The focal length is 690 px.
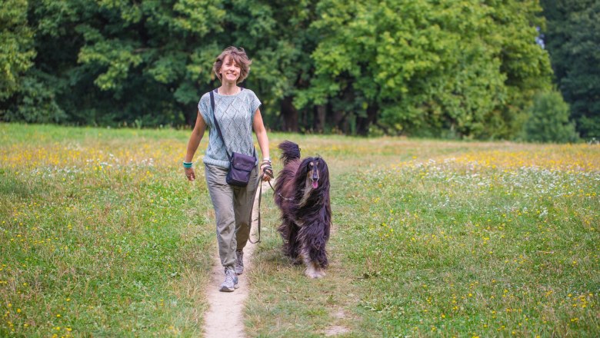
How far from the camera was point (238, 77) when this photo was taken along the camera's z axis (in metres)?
7.39

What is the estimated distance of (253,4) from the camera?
104 ft

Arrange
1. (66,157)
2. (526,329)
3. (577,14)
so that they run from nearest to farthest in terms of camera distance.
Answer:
(526,329) → (66,157) → (577,14)

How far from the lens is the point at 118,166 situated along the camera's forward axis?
13.8 metres

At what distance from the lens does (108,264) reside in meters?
7.88

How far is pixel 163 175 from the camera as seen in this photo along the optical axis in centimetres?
1330

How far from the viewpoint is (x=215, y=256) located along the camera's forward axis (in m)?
9.02

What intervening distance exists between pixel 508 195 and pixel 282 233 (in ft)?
16.4

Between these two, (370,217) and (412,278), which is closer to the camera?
(412,278)

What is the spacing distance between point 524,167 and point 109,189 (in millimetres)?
8550

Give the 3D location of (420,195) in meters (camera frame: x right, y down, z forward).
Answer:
(2.12, 0.47, 12.14)

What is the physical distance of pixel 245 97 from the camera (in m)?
7.43

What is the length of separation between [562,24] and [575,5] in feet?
5.14

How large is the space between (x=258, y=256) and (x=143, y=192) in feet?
11.9

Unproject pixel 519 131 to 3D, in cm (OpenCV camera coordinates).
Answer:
(1381, -235, 4328)

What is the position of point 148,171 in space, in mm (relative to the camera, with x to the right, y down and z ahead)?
(-2965, 53, 13500)

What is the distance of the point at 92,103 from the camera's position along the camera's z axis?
36.7 meters

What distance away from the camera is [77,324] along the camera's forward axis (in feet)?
20.4

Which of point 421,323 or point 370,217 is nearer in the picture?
point 421,323

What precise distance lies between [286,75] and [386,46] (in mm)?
5109

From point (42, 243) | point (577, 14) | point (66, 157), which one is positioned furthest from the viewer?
point (577, 14)

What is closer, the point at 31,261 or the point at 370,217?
the point at 31,261

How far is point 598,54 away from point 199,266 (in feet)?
147
